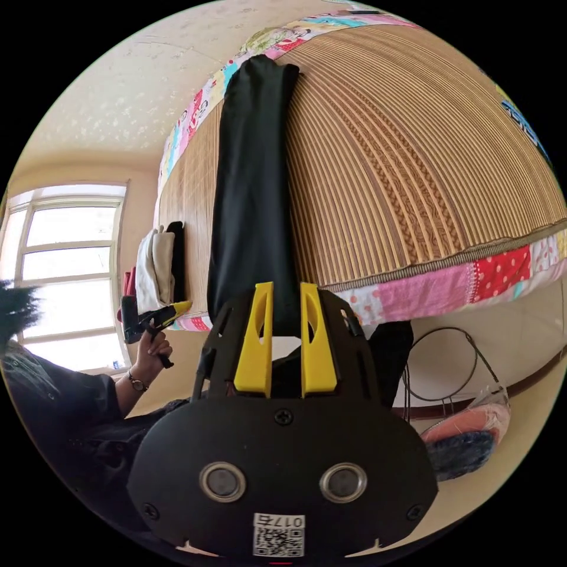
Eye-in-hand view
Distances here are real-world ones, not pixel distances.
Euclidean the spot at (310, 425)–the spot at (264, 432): 0.6 in
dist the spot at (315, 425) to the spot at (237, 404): 1.0 in
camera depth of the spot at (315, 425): 1.6 in
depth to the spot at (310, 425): 1.6 in
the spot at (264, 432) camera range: 1.6 in
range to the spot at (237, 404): 1.9 in
